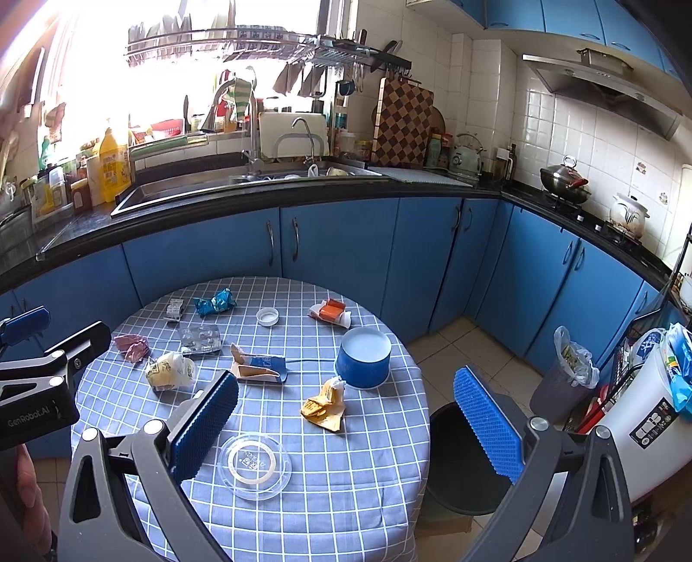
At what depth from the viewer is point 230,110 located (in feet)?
2.239

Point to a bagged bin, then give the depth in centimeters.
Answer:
(566,377), 74.5 centimeters

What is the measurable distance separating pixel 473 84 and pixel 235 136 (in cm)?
143.1

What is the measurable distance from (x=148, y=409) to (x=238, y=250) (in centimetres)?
39.1

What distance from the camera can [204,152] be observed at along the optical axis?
2.618ft

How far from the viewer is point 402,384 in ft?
1.190

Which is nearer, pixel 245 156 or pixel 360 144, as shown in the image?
pixel 245 156

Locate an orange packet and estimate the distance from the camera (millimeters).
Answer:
(331,311), 445 millimeters

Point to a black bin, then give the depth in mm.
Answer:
(467,458), 479 mm

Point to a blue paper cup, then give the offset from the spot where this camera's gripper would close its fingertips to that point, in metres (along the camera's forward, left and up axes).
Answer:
(363, 356), offset (0.210, -0.021, -0.045)

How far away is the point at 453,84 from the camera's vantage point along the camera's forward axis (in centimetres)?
114.8

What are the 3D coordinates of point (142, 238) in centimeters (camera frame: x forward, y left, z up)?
(41.8, 41.5, 11.4)

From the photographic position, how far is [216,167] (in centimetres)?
83.9

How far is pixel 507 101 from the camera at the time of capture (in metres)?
1.097

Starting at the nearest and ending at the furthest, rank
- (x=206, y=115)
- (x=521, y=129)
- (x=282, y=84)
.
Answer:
(x=206, y=115) → (x=282, y=84) → (x=521, y=129)

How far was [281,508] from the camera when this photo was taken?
20.7 centimetres

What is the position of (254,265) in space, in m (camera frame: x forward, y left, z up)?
(0.603, 0.217, 0.067)

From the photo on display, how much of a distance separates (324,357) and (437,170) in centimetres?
133.2

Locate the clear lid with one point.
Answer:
(254, 465)

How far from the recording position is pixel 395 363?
1.297ft

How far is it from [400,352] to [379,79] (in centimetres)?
125.2

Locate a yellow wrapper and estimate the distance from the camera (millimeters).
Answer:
(324, 404), 311 millimeters

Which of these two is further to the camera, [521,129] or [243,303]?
[521,129]
